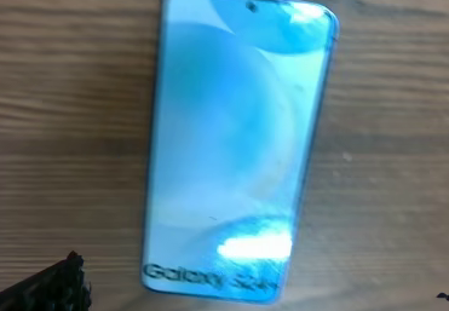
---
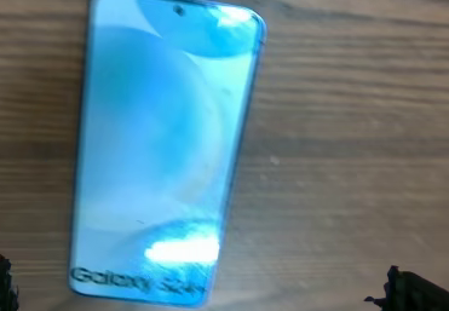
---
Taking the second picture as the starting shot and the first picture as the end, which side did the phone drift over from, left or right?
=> left
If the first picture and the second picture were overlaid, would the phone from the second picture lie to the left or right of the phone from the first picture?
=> left
